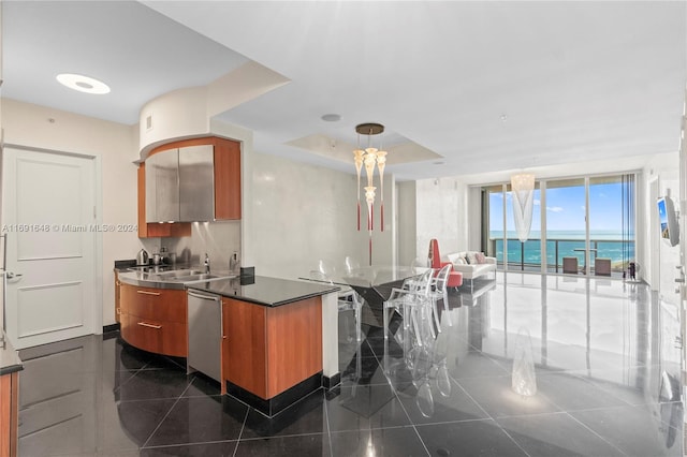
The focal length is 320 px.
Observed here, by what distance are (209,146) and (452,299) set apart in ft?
16.4

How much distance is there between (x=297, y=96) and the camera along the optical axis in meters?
2.76

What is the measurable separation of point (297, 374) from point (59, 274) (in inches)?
137

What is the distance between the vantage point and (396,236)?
8188mm

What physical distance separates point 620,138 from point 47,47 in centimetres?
618

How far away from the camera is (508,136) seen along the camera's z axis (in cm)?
405

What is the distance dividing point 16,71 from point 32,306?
8.46 feet

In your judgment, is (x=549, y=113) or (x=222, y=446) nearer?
(x=222, y=446)

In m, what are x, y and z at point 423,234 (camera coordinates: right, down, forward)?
(2.07, 0.15, 8.25)

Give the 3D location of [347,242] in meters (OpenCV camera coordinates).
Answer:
(0.08, 0.31, 6.73)

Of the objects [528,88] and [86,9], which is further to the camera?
[528,88]

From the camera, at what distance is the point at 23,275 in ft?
12.1

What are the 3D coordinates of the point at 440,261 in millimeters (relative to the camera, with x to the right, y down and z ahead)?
(2192, 739, 7188)

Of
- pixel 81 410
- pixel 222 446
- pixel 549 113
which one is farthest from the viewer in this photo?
pixel 549 113

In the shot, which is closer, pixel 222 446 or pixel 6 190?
pixel 222 446

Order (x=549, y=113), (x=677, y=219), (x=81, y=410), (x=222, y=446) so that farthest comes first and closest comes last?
(x=677, y=219) → (x=549, y=113) → (x=81, y=410) → (x=222, y=446)

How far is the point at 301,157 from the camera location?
16.9 feet

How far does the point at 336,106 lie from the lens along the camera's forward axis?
9.85 feet

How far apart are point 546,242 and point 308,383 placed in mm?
9207

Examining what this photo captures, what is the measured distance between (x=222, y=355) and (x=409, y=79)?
2.74m

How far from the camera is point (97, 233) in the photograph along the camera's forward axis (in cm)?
419

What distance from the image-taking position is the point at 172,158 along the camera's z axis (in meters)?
3.67

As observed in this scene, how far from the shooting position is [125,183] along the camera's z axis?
14.6 feet
